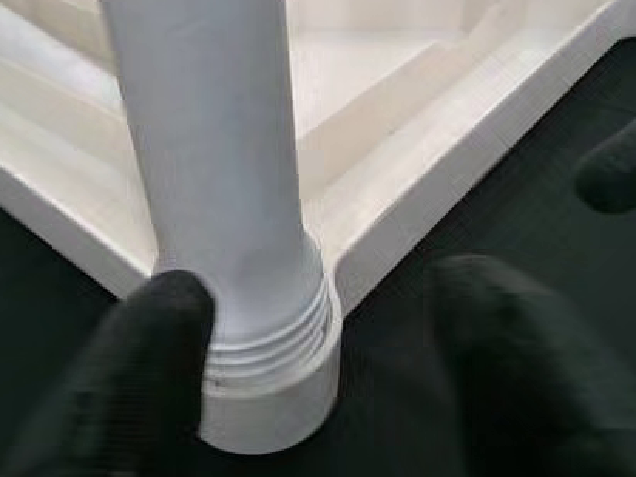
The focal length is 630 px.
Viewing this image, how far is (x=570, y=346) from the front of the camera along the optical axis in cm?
7.1

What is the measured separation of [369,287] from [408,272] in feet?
0.056

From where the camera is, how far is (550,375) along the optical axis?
0.222ft

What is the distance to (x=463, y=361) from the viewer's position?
8.0cm

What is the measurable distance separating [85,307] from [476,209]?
156 millimetres

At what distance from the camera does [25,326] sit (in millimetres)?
218

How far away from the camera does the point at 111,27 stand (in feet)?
0.374

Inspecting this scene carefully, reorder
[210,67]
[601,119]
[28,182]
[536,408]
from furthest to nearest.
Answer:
[601,119] > [28,182] > [210,67] > [536,408]

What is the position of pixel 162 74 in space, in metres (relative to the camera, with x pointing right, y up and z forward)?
(-0.030, 0.031, 0.117)

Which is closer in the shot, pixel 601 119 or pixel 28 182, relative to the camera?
pixel 28 182

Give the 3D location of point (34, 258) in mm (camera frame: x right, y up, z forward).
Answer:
(-112, -8, 242)

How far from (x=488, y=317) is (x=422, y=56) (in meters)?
0.244

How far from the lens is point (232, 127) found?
0.125 metres

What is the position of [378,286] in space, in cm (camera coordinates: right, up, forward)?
(2.1, -1.6, 21.9)

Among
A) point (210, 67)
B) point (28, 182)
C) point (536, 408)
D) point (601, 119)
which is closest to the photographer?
point (536, 408)

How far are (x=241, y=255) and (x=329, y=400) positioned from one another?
57mm

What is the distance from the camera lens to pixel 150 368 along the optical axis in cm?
7.2

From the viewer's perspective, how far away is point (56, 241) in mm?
218

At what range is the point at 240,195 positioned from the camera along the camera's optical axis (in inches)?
5.27

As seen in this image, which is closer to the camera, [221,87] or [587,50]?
[221,87]

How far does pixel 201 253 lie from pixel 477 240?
0.445ft

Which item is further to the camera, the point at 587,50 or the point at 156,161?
the point at 587,50
